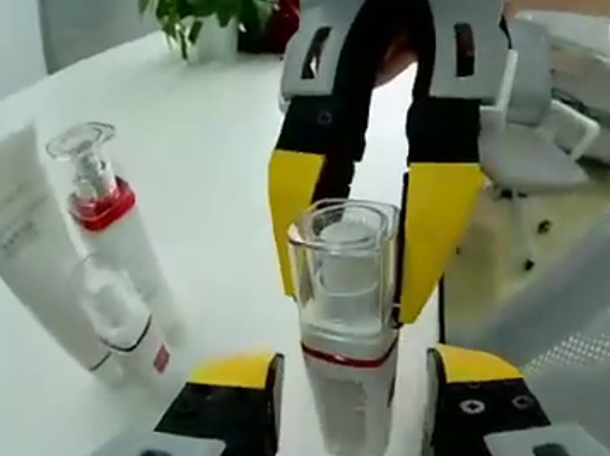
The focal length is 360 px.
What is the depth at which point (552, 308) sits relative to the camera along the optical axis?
175mm

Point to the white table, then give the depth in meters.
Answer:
[207,135], 0.521 meters

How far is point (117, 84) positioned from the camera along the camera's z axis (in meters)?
0.746

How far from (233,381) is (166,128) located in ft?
1.753

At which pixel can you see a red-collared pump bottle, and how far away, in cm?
[96, 197], 18.0 cm

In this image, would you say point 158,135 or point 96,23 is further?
point 96,23

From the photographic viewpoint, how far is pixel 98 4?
224.3cm

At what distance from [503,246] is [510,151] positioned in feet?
1.343

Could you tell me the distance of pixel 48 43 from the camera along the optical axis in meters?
2.526

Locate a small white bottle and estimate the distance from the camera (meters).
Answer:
(122, 315), 0.162 meters

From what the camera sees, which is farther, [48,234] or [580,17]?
[580,17]

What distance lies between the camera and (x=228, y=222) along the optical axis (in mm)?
370

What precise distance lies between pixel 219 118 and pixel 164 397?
1.511 feet

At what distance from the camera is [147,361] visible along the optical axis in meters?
0.182

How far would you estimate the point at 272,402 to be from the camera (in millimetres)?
86

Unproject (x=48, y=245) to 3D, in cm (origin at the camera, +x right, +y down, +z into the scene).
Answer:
(-13.6, 1.3, 15.7)

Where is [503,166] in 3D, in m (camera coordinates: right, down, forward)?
(0.703, -0.206, 1.137)

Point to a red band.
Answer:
(347, 361)

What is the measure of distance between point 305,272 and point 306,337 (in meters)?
0.023

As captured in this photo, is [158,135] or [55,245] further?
[158,135]

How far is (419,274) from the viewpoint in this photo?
95mm

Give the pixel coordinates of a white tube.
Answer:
(11, 229)
